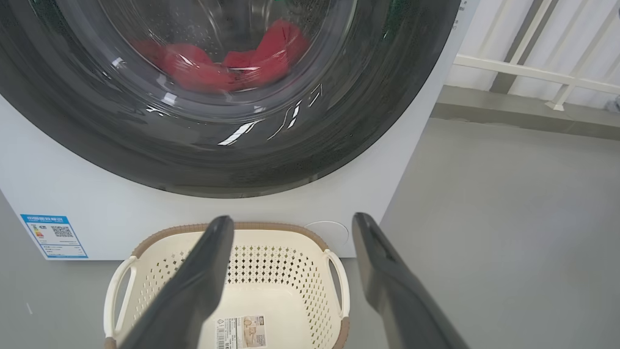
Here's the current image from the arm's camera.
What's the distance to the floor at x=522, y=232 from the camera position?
approximately 82.3 centimeters

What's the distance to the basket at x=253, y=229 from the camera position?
approximately 48.6 centimeters

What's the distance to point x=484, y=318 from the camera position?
approximately 58.2 centimeters

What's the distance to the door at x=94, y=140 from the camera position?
approximately 33.3 centimeters

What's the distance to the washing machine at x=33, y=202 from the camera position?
approximately 41.1 centimeters

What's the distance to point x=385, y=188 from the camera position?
approximately 50.0 centimeters

